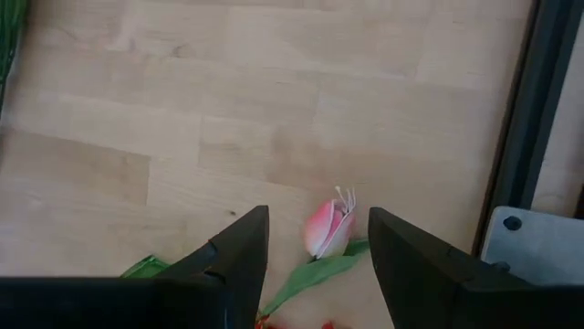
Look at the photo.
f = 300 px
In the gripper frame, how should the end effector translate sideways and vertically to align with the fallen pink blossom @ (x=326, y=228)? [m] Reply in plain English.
The alignment correction needed for the fallen pink blossom @ (x=326, y=228) in gripper coordinates is 0.014 metres to the right and 0.062 metres down.

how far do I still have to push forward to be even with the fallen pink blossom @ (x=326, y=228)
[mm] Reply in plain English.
The along-axis distance from the fingertips to the fallen pink blossom @ (x=326, y=228) works out to 89 millimetres.

